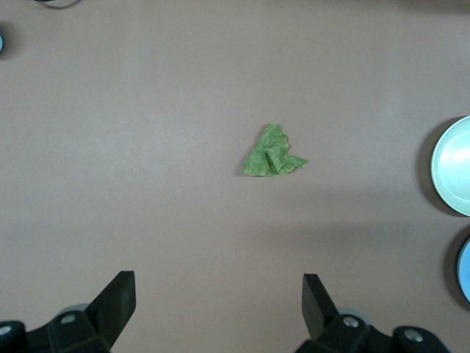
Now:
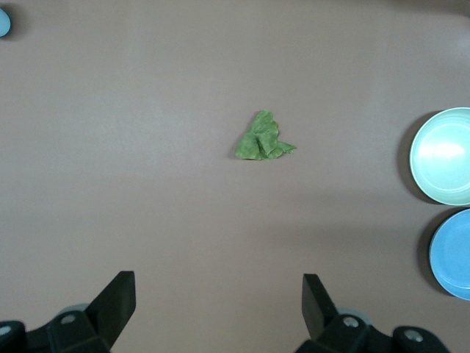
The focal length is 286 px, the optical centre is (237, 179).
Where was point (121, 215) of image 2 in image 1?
[123, 240]
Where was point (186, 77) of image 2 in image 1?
[188, 91]
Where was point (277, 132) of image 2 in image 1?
[288, 145]
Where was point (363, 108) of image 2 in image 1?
[378, 117]
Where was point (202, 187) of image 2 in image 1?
[209, 207]
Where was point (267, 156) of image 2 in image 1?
[278, 172]
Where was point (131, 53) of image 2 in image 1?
[129, 68]
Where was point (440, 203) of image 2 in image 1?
[465, 215]
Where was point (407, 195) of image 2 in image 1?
[430, 208]
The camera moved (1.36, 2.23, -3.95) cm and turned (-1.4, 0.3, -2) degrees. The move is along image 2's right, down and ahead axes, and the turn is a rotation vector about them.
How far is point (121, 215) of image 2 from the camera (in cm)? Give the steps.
In image 1: (123, 240)
Lens distortion: small
Without the rotation = (123, 240) rotated by (1.4, -0.3, 2) degrees = (120, 229)
Shift in y = 229 - 215 = 14 px
Pixels from centre = 229 - 179 = 50 px
Depth = (focal length * move down - pixels from centre * move ahead) / shift = (286 * 2.23 - 50 * (-3.95)) / 14 = (637.78 - (-197.5)) / 14 = 835.28 / 14 = 59.7 cm
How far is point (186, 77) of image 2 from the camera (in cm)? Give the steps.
In image 1: (188, 91)
Lens distortion: small
Without the rotation = (188, 91) rotated by (1.4, -0.3, 2) degrees = (189, 82)
Shift in y = 82 - 77 = 5 px, too small to triangulate
Depth ≈ 59.3 cm
